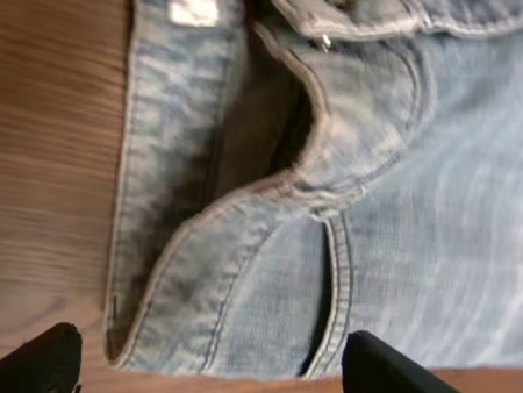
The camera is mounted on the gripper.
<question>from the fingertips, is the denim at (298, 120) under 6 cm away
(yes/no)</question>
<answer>no</answer>
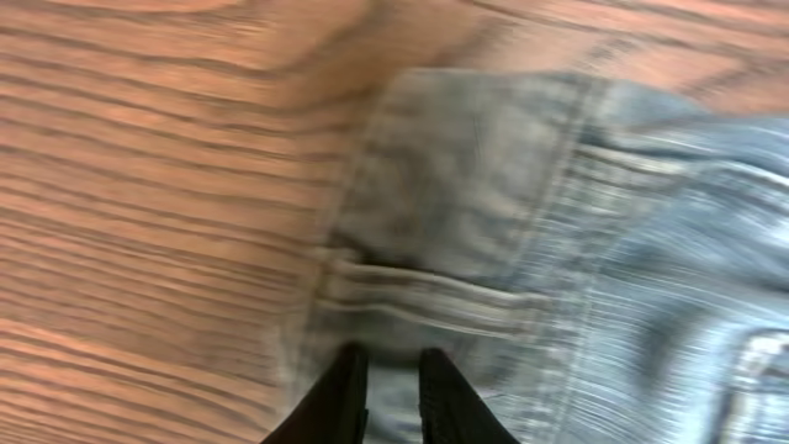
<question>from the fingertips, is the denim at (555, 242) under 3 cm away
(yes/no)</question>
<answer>no</answer>
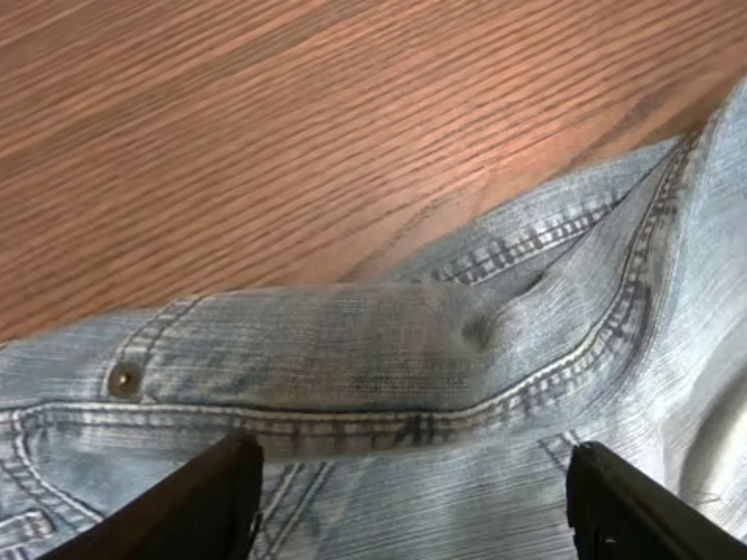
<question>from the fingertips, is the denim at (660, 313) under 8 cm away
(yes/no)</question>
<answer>no</answer>
